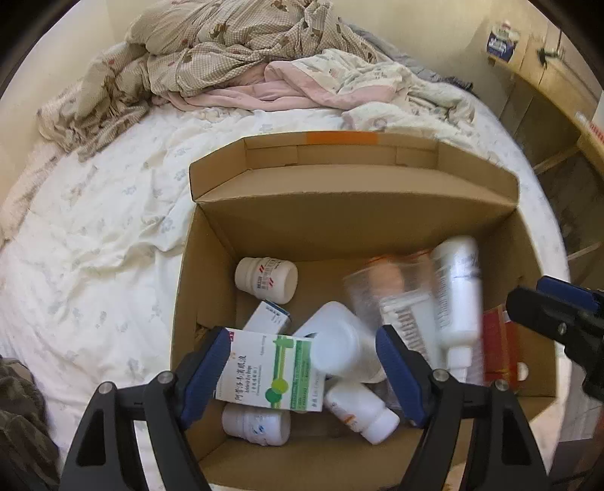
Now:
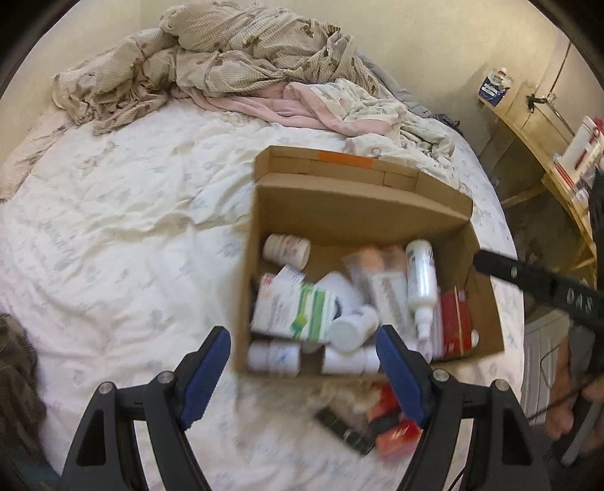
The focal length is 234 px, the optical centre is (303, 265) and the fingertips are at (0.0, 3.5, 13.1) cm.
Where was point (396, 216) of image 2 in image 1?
[414, 211]
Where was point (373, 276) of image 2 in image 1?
[386, 305]
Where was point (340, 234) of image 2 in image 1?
[338, 245]
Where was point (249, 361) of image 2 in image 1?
[224, 426]
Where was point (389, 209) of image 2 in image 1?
[401, 204]
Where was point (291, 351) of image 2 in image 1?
[271, 420]
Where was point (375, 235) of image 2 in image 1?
[389, 240]
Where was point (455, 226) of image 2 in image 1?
[498, 216]
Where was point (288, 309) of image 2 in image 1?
[260, 372]
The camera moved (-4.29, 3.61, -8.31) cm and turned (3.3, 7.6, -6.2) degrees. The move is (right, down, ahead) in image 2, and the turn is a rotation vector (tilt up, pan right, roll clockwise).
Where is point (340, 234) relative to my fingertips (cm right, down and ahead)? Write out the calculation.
In image 1: (338, 245)
Lens distortion: small
With the camera's turn undone = (338, 245) rotated by (-3.3, -7.6, 6.2) degrees = (308, 261)
Parallax in x = 308 - 340 = -32 px
Pixels from centre = 308 - 303 = 5 px
Depth = (focal length × move right - pixels from centre × move ahead) / parallax = (234 × (-4.29) - 5 × (-8.31)) / (-32) = (-1003.86 - (-41.55)) / (-32) = -962.31 / (-32) = 30.1 cm
Right of the camera ≈ 4.8 cm
Down from the camera ≈ -4.1 cm
Offset = (right, down, depth) - fingertips = (4.8, -4.1, 30.1) - (0.0, 3.5, 13.1) = (4.8, -7.6, 17.0) cm
Between the fingers? no
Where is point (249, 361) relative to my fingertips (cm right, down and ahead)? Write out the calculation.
In image 1: (224, 426)
Lens distortion: too large to triangulate
Estimated depth ≈ 21.0 cm
Right of the camera ≈ -5.3 cm
Down from the camera ≈ 9.3 cm
Offset = (right, down, depth) - fingertips = (-5.3, 9.3, 21.0) - (0.0, 3.5, 13.1) = (-5.3, 5.8, 7.9) cm
Between the fingers? no
